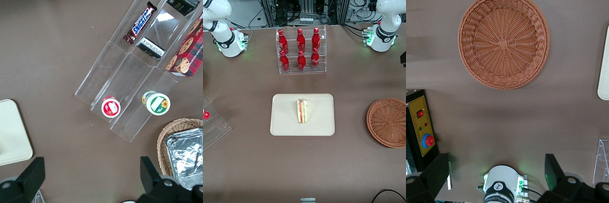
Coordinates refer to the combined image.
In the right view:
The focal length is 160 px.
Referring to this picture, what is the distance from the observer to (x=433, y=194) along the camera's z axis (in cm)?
12.0

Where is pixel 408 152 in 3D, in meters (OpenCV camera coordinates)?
(-0.376, 0.193, 0.619)

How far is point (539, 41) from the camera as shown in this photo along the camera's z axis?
0.526m

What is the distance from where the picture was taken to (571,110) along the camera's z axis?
61.3cm

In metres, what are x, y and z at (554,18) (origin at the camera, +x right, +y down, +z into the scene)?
(0.151, -0.262, 0.518)

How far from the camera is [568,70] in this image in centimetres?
56.6

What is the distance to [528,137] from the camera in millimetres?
679

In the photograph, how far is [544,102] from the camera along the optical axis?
2.027 feet

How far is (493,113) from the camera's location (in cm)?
66.5

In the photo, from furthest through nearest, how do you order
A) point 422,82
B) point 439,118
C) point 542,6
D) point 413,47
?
point 439,118, point 422,82, point 413,47, point 542,6

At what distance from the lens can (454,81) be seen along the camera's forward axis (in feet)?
2.106

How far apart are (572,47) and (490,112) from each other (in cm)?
38.1

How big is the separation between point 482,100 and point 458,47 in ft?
0.699

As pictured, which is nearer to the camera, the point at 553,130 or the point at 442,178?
the point at 442,178

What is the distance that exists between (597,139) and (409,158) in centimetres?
73.2

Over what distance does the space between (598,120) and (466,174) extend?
2.130 feet
